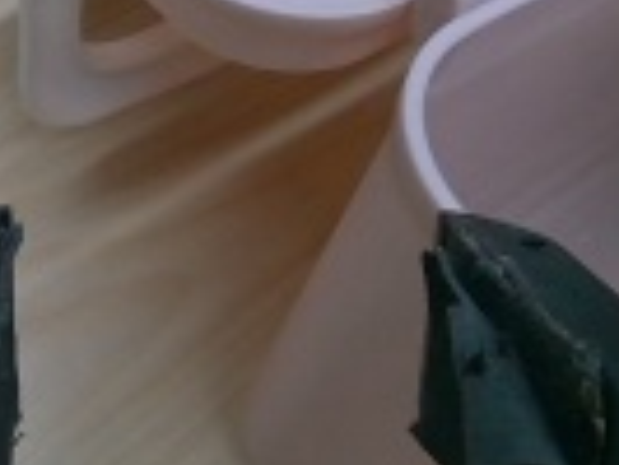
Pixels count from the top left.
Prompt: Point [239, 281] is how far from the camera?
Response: approximately 26.9 centimetres

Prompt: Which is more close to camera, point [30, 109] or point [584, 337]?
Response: point [584, 337]

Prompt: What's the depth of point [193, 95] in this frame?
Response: approximately 29.6 centimetres

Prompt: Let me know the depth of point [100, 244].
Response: approximately 26.2 centimetres

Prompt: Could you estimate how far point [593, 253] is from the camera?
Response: approximately 30.5 centimetres

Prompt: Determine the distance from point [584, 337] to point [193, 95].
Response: approximately 22.2 centimetres

